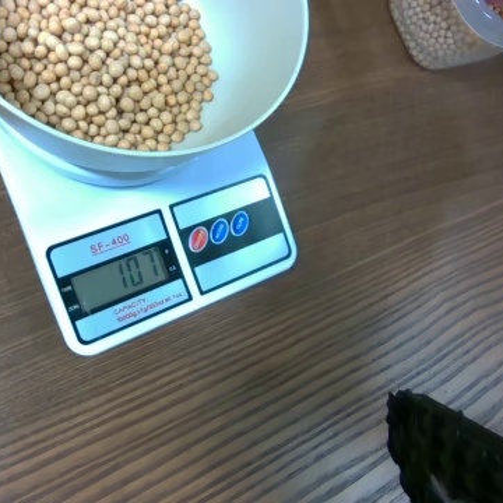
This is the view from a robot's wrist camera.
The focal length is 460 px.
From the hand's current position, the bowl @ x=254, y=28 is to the right.
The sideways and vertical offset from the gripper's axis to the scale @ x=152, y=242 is 0.8 inches to the left and 1.4 inches down.
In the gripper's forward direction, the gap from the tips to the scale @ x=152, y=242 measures 6.4 inches.
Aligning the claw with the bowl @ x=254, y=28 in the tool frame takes 1.4 inches to the right and 2.9 inches up.
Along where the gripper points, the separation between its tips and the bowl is 7.9 inches.
